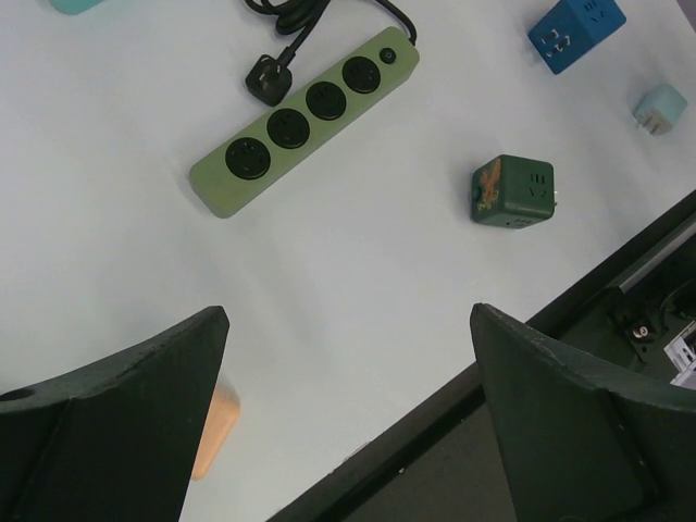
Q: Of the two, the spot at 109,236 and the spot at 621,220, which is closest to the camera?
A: the spot at 109,236
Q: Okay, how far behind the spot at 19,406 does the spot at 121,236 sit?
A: approx. 28.4 cm
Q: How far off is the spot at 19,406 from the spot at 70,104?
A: approx. 37.6 cm
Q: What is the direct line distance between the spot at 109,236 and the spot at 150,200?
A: approx. 4.4 cm
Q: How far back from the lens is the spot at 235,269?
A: approx. 36.9 cm
